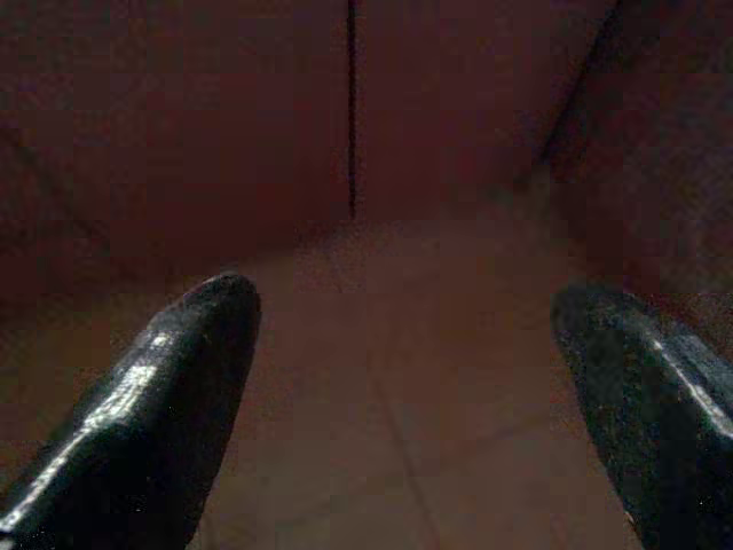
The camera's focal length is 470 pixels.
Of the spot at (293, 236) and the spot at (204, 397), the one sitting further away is the spot at (293, 236).
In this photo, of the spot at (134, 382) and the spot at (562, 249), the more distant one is the spot at (562, 249).
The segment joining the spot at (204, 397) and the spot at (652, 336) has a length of 7 cm.
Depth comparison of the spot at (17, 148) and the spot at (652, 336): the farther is the spot at (17, 148).
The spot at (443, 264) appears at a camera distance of 88 cm.
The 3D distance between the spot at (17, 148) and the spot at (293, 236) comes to 44 cm.
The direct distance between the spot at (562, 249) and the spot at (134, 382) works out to 88 cm.
